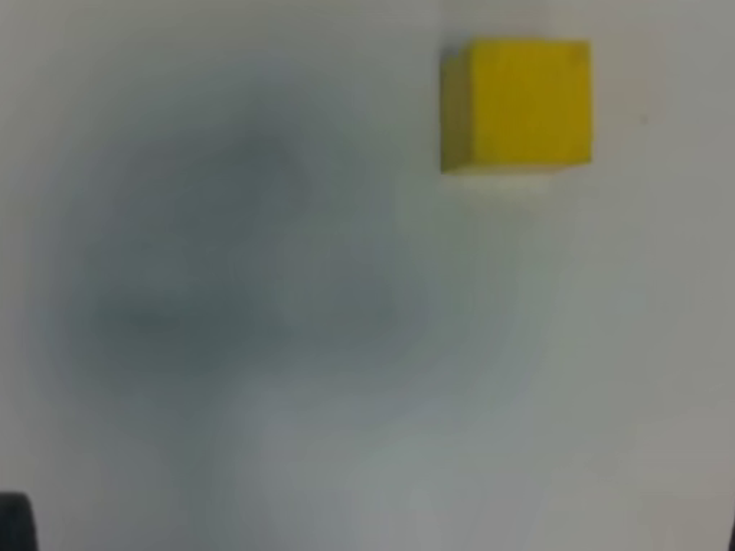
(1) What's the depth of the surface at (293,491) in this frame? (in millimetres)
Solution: 305
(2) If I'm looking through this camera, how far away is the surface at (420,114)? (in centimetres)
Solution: 31.8
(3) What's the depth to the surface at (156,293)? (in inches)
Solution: 11.8
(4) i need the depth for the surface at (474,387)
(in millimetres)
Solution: 317
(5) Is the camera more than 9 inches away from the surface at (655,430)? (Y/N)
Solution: Y
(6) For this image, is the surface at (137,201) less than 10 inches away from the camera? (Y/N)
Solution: N
